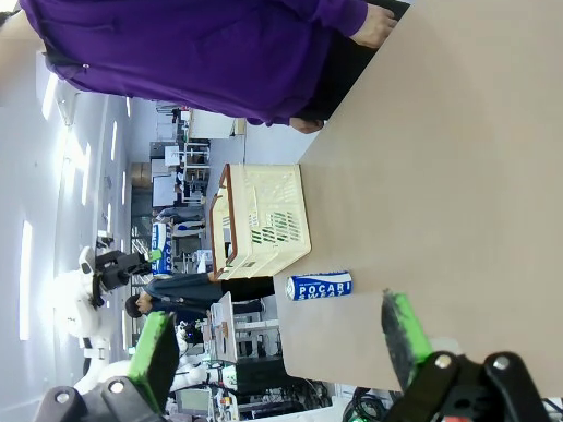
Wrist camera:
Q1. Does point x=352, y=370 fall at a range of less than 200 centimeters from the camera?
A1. Yes.

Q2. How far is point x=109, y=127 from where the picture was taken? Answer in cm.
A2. ~471.5 centimeters.

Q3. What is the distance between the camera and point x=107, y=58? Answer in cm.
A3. ~62.4 centimeters.

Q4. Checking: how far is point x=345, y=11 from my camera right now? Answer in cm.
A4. ~62.9 centimeters.

